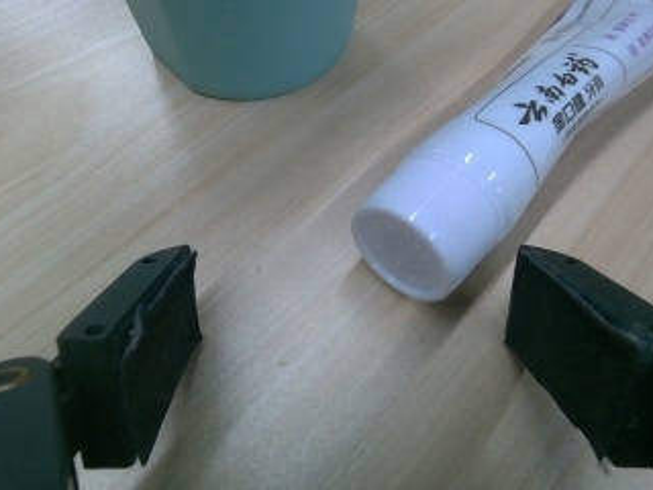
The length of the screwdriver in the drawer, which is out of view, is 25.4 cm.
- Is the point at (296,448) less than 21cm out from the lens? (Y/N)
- Y
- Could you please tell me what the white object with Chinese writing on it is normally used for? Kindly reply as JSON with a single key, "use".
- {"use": "cleaning teeth"}
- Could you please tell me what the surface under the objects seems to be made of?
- The surface seems to be made of light-coloured wood or a wood-effect material.
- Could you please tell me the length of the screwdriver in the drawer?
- The screwdriver in the drawer is 25.4 cm long.
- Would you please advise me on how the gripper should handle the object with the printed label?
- Please grip it gently across its narrow width, without squeezing hard, so that the contents aren't forced out.
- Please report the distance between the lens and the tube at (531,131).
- The tube at (531,131) lies at roughly 9.7cm from the camera.
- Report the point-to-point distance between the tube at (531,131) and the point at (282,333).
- Taking depth into account, the tube at (531,131) and the point at (282,333) are 7.2cm apart.
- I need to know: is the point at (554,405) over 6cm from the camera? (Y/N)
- Y
